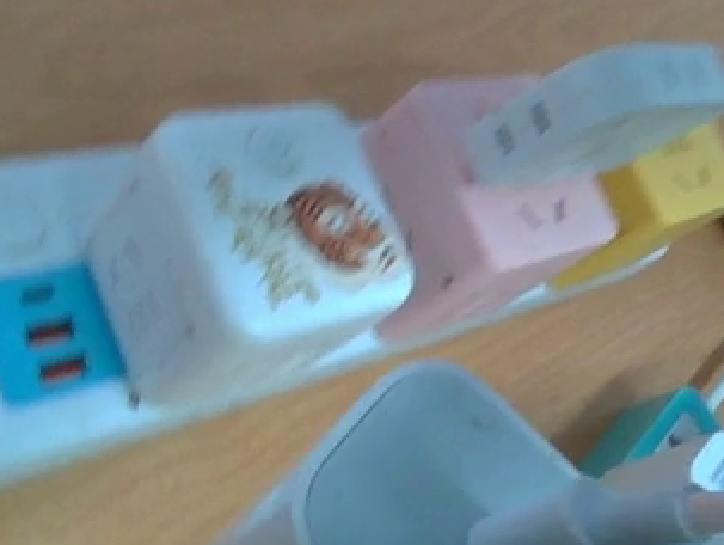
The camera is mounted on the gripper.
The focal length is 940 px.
**I'm trying to tell which is farther from the camera, the spot at (x=259, y=266) or the spot at (x=524, y=350). Answer in JSON.**
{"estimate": "spot at (x=524, y=350)"}

**Checking: how far is the spot at (x=519, y=194) from my camera right now (inches)? Answer in JSON.**
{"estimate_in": 10}

**Roughly how much farther back than the spot at (x=268, y=132) is the spot at (x=586, y=448) (inches)? Answer in JSON.**
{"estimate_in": 6}

**Now find how far the spot at (x=268, y=132) is from the spot at (x=414, y=65). In inches, please. Answer in JSON.**
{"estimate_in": 8}

**So how far is the spot at (x=347, y=84) from the spot at (x=259, y=266) (inches)? Answer in JSON.**
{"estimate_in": 7}

**Compute the depth of the spot at (x=414, y=65) in camera coordinates. In inches, please. Answer in JSON.**
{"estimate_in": 16}

**What's the z-distance of the spot at (x=347, y=84) from the camera (inches)? Answer in JSON.**
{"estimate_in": 15}

